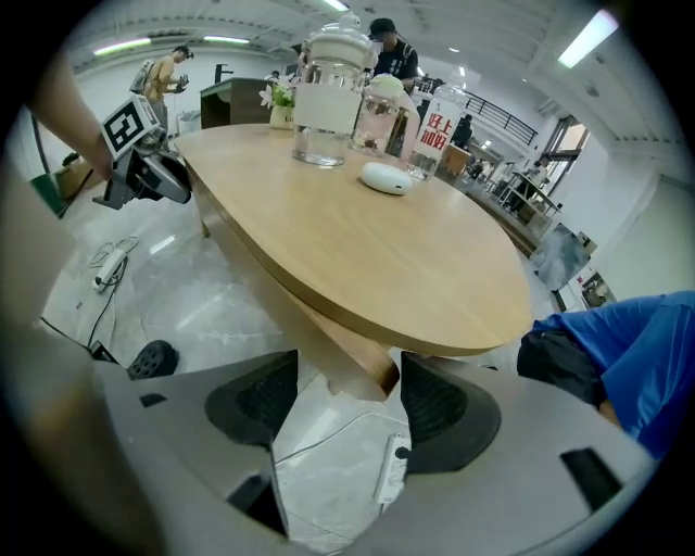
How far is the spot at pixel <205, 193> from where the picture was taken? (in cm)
11.4 cm
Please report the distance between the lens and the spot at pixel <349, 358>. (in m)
0.076 m
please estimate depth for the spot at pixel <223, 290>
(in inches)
19.7 in
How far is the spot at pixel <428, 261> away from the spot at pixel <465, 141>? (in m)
3.917 m
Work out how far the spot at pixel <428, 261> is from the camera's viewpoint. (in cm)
10.5 cm
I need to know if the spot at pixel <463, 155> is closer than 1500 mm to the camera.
no
